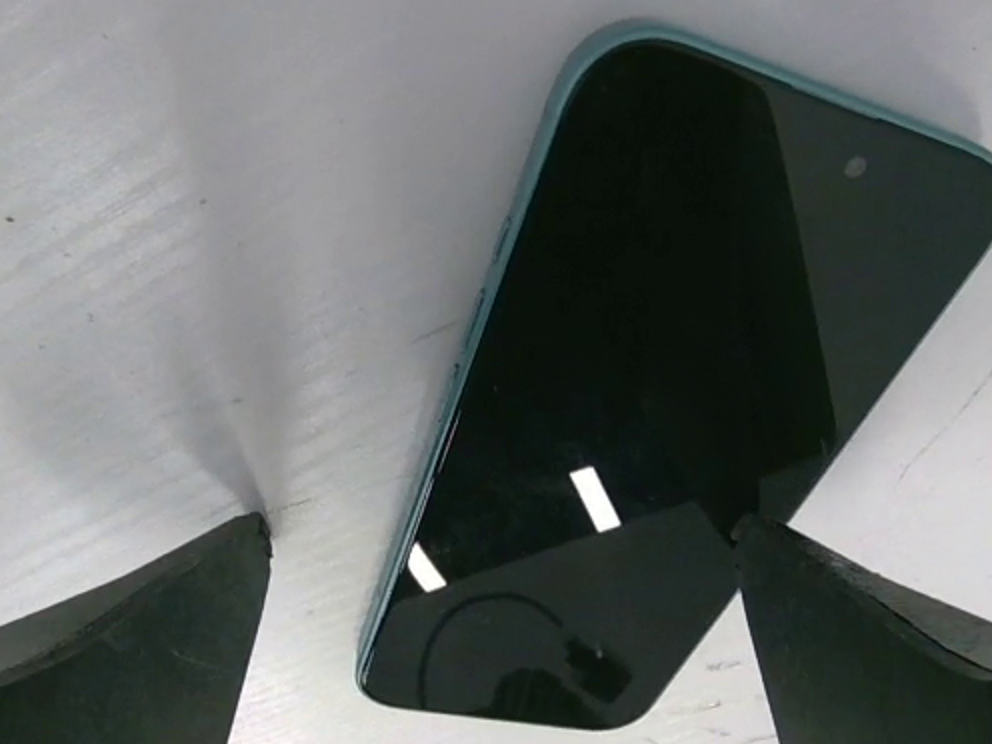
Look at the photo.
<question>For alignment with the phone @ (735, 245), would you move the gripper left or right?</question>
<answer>right</answer>
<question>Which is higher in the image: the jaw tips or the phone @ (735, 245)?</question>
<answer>the phone @ (735, 245)</answer>
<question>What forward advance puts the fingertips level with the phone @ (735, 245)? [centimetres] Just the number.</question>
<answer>1.7</answer>
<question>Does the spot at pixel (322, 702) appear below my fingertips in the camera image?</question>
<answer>yes</answer>
